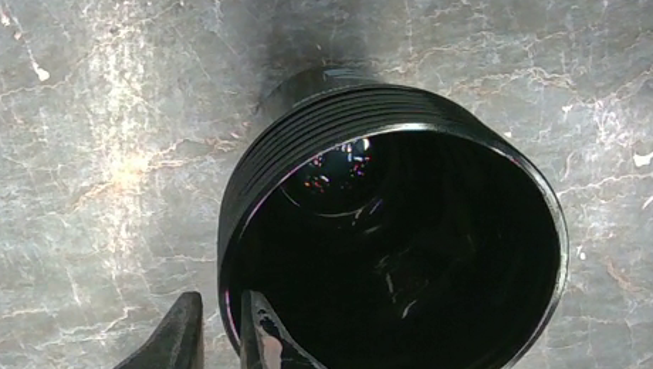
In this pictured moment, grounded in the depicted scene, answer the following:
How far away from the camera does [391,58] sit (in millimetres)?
266

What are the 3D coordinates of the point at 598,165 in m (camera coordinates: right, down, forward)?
(0.120, -0.008, 0.299)

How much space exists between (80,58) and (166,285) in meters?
0.114

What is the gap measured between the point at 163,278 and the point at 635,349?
250 mm

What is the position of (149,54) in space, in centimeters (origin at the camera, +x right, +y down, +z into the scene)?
(-7.3, -5.4, 24.9)

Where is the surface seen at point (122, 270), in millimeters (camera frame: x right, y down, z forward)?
(-99, 41, 284)

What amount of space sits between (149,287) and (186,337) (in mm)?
194

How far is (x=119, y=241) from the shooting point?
27.8 cm

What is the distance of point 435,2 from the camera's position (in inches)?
10.23

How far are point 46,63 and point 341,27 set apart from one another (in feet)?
0.402

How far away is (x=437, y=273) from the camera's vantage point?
0.663 ft

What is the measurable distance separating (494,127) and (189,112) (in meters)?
0.133

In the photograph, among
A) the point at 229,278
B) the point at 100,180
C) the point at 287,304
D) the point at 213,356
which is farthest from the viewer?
the point at 213,356

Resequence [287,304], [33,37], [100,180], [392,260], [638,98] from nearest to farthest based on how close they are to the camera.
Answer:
1. [287,304]
2. [392,260]
3. [33,37]
4. [100,180]
5. [638,98]

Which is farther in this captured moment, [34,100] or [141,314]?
[141,314]

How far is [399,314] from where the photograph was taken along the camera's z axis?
0.195 metres

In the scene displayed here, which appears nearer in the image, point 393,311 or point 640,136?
point 393,311

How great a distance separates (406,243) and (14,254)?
0.184 m

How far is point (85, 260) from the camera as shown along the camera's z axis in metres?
0.279

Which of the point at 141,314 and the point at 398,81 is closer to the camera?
the point at 398,81

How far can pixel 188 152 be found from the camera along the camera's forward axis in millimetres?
267

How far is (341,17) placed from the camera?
256mm

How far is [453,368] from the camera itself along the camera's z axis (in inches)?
6.96
